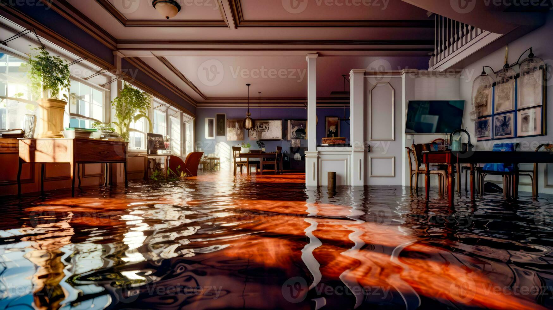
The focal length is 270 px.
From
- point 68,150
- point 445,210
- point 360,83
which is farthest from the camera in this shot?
point 360,83

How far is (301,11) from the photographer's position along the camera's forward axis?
488 cm

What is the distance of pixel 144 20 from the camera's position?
516 centimetres

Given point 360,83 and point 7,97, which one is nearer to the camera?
point 7,97

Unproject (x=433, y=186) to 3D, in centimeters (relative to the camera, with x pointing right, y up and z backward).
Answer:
(319, -65, -547)

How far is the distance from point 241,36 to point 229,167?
285 inches

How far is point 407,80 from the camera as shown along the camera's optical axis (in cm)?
571

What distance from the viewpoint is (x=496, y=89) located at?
15.6 ft

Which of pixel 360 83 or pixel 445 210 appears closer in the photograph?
pixel 445 210

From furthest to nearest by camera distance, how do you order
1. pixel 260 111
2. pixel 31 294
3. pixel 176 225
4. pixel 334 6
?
pixel 260 111 > pixel 334 6 > pixel 176 225 > pixel 31 294

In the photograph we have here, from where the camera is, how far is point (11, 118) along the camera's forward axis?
387cm

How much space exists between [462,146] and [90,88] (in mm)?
7006

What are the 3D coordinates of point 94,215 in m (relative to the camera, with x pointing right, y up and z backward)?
(-1.73, -0.57, -2.55)

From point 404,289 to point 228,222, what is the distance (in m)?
1.47

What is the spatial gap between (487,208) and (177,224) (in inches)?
123

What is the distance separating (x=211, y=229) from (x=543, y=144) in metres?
4.74

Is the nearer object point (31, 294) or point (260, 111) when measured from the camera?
point (31, 294)

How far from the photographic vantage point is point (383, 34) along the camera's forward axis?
548 cm

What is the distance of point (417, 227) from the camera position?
2.10 meters

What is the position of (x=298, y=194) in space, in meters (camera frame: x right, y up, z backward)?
(0.34, -0.61, -4.23)

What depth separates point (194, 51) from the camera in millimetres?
5910

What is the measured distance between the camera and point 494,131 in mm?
4789

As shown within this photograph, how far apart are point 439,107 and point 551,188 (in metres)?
2.31
